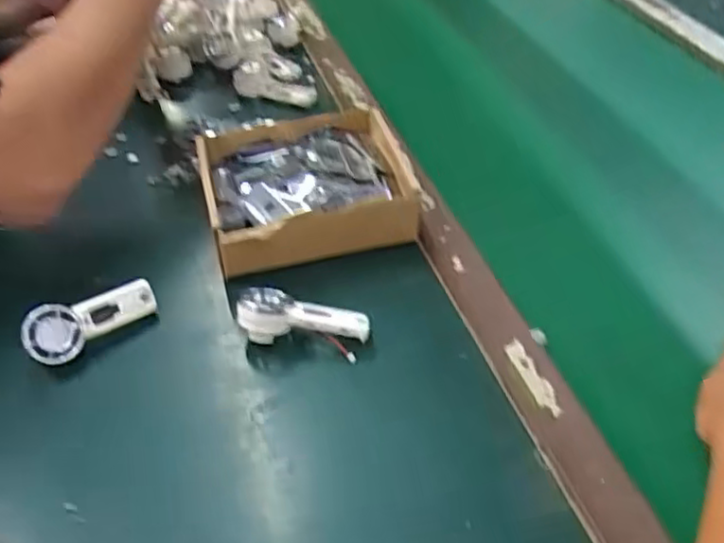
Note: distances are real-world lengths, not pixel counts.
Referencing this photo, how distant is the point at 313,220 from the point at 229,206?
6.8 cm

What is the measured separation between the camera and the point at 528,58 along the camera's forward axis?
42.25 inches

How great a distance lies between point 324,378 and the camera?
0.493 metres

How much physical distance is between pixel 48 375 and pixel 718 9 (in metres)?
0.905

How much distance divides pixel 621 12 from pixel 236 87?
1.744ft

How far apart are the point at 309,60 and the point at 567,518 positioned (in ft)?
1.859

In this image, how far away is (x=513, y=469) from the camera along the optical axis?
43.5 cm

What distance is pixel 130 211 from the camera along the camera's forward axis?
648 mm

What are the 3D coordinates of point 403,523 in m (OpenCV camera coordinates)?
(0.025, 0.153, 0.424)

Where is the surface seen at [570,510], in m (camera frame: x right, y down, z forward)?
(0.122, 0.140, 0.413)

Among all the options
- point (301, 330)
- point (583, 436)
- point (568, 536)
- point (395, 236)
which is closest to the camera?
point (568, 536)

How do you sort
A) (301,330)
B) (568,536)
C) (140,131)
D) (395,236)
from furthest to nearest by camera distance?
(140,131), (395,236), (301,330), (568,536)

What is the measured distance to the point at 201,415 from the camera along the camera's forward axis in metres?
0.466

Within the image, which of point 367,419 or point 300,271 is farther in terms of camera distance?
point 300,271

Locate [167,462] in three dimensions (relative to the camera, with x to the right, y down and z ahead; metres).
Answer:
(-0.125, 0.122, 0.447)

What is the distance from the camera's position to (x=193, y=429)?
0.460 meters

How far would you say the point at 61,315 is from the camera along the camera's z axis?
47.8cm

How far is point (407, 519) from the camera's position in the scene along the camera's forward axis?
0.425 meters

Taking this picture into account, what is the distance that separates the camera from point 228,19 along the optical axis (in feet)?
2.527

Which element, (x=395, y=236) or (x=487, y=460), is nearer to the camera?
(x=487, y=460)

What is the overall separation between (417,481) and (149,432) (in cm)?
17.8

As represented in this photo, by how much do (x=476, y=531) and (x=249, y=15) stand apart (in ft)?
2.162

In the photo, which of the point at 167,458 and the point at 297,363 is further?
the point at 297,363
